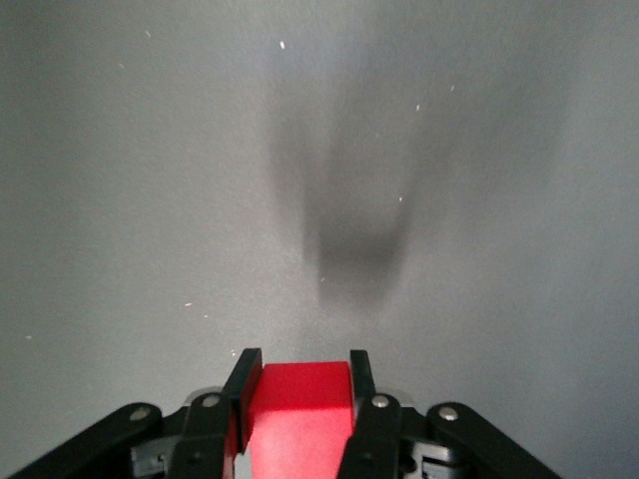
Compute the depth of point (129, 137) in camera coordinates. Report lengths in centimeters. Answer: About 19.8 centimeters.
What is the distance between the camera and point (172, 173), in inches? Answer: About 7.9 inches.
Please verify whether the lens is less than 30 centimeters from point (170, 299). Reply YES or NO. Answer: YES.
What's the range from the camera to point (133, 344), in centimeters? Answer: About 23.3 centimeters.
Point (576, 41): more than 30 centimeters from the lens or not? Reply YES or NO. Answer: NO.
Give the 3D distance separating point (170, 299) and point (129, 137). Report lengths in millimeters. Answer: About 92 millimeters.
